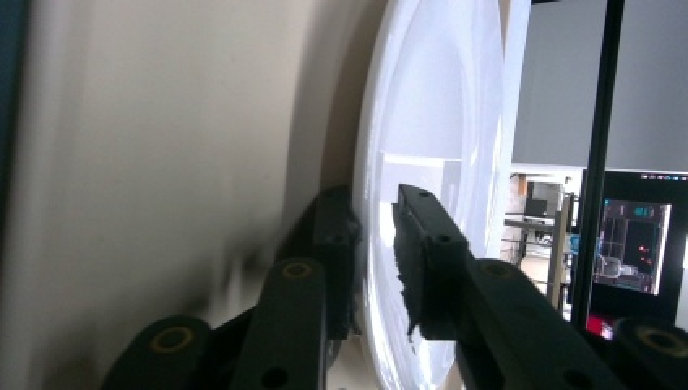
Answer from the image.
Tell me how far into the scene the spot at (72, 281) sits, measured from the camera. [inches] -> 2.1 in from the camera.
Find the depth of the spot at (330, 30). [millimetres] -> About 101 mm.
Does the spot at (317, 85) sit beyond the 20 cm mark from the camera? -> No
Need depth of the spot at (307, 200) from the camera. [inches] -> 3.4 in from the camera.
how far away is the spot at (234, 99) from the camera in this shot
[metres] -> The depth is 0.075 m.
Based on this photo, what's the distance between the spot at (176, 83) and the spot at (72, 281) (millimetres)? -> Close to 37 mm.
